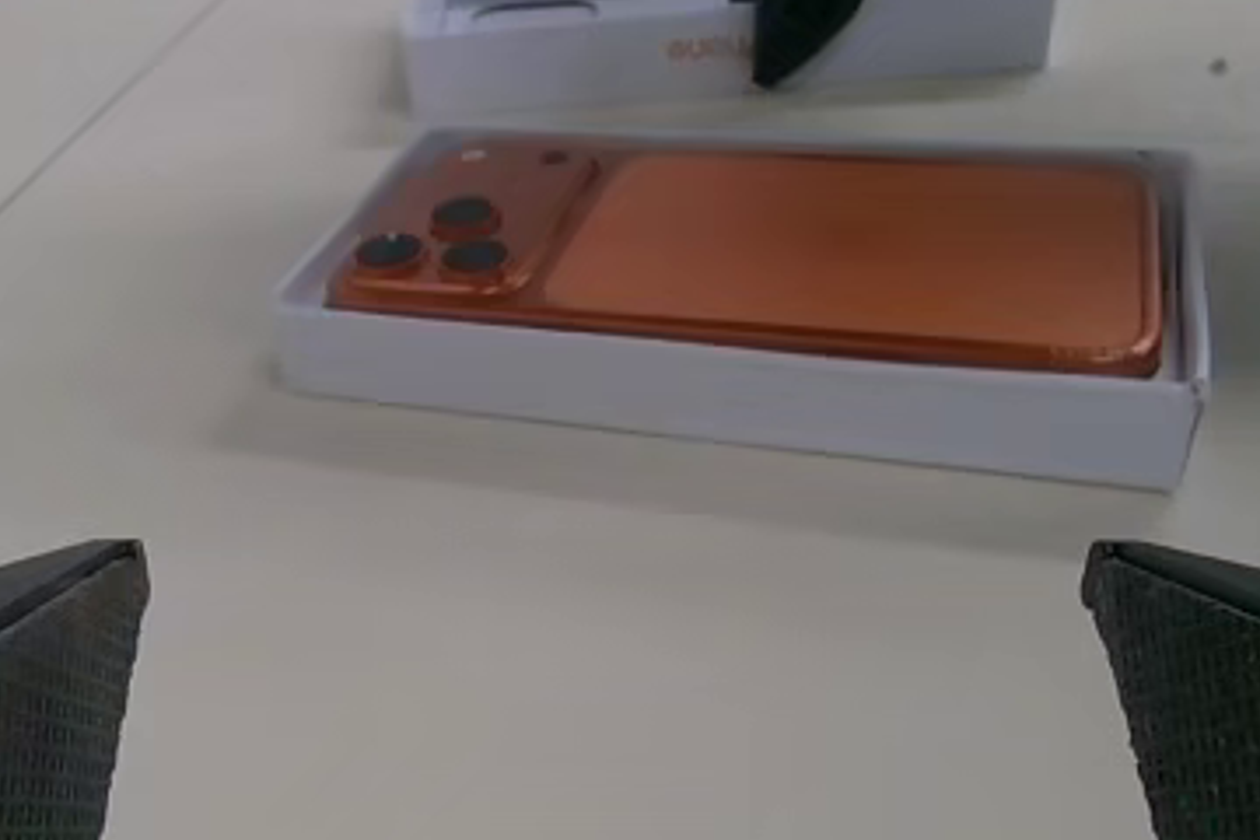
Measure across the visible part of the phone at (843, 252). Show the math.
Actual span: about 16.3 cm
Opposite edges: (362, 224), (1162, 271)
Span in pixels = sqrt((1162 - 362)^2 + (271 - 224)^2) = 801 px
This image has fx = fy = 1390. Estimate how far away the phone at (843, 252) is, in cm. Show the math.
Distance = focal length * actual span / span in pixels = 1390 * 16.3 / 801 = 28.3 cm
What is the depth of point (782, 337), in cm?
25.8
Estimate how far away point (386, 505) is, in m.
0.264
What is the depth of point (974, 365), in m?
0.246
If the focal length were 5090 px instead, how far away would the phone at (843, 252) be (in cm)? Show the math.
Distance = focal length * actual span / span in pixels = 5090 * 16.3 / 801 = 103.6 cm
